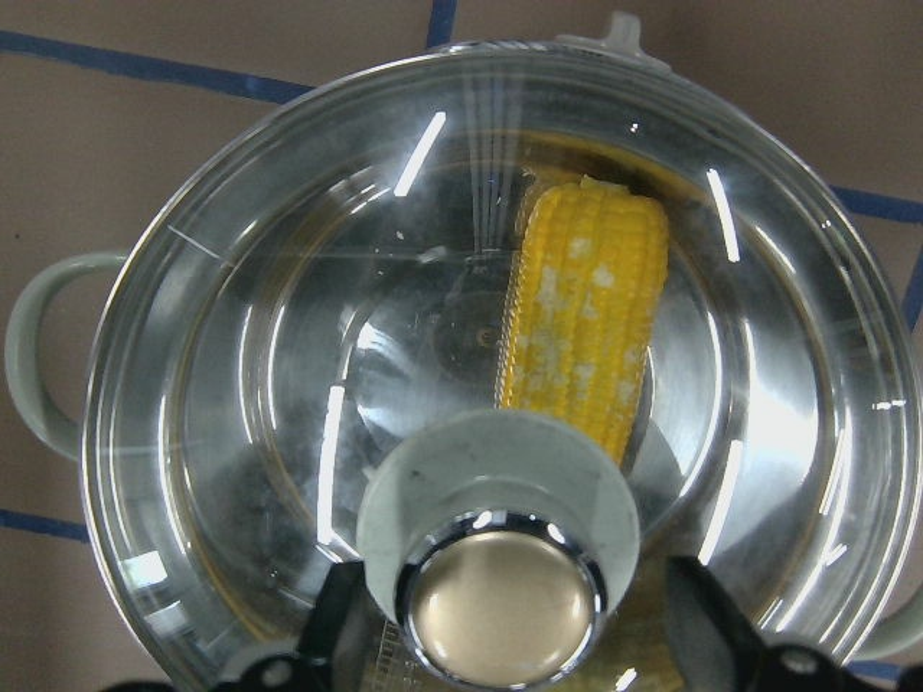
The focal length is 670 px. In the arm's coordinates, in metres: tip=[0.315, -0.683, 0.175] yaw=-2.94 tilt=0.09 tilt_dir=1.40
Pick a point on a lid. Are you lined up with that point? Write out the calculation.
Lid: pixel (306, 313)
Spot straight below the gripper: (515, 592)
Gap right in the image ≈ -0.077 m
Gap up in the image ≈ 0.053 m
Image right, in the arm's axes = (cos(yaw), sin(yaw)) = (cos(-2.94), sin(-2.94)) = (-0.980, -0.200)
Image up, in the arm's axes = (-sin(yaw), cos(yaw)) = (0.200, -0.980)
Move = gap right * image right + gap up * image up = -0.077 * (-0.980, -0.200) + 0.053 * (0.200, -0.980) = (0.086, -0.037) m
New position = tip + move = (0.315, -0.683) + (0.086, -0.037) = (0.401, -0.720) m
Distance to move = sqrt(0.086^2 + (-0.037)^2) = 0.094 m
Lined up (within 0.02 m)? 0.094 >= 0.02, so no
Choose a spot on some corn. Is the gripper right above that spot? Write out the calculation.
Corn: pixel (592, 265)
Spot straight below the gripper: (515, 592)
Gap right in the image ≈ 0.028 m
Gap up in the image ≈ 0.073 m
Image right, in the arm's axes = (cos(yaw), sin(yaw)) = (cos(-2.94), sin(-2.94)) = (-0.980, -0.200)
Image up, in the arm's axes = (-sin(yaw), cos(yaw)) = (0.200, -0.980)
Move = gap right * image right + gap up * image up = 0.028 * (-0.980, -0.200) + 0.073 * (0.200, -0.980) = (-0.013, -0.077) m
New position = tip + move = (0.315, -0.683) + (-0.013, -0.077) = (0.302, -0.760) m
Distance to move = sqrt((-0.013)^2 + (-0.077)^2) = 0.078 m
Lined up (within 0.02 m)? 0.078 >= 0.02, so no
